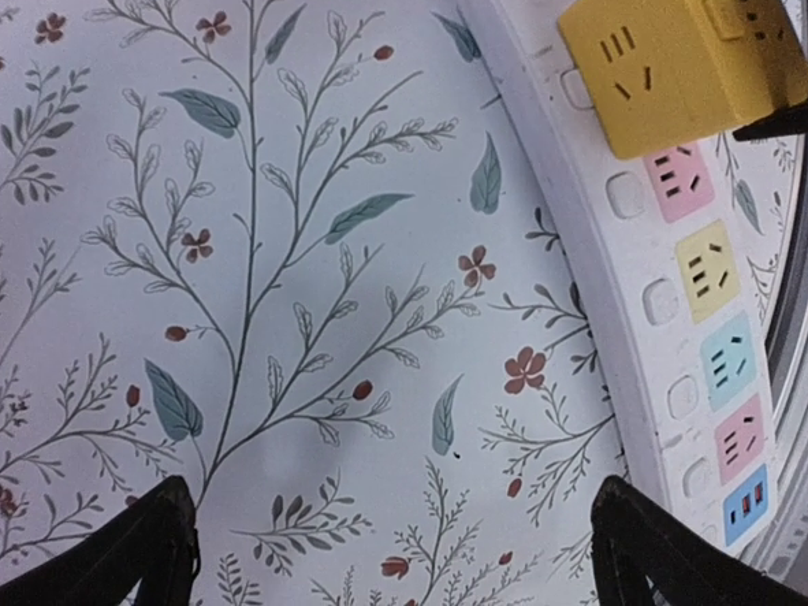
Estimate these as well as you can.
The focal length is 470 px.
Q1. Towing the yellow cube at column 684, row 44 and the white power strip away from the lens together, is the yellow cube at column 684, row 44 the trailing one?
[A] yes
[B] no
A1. A

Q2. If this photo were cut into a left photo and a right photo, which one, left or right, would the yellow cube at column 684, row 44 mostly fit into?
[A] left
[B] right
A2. B

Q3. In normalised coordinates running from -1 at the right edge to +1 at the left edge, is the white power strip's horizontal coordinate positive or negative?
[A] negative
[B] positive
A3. A

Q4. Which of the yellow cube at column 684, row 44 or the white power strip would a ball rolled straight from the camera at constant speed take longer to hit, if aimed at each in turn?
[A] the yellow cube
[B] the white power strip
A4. B

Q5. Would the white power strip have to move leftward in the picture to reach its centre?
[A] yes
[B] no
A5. A

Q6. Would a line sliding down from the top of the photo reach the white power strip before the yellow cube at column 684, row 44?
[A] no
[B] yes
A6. A

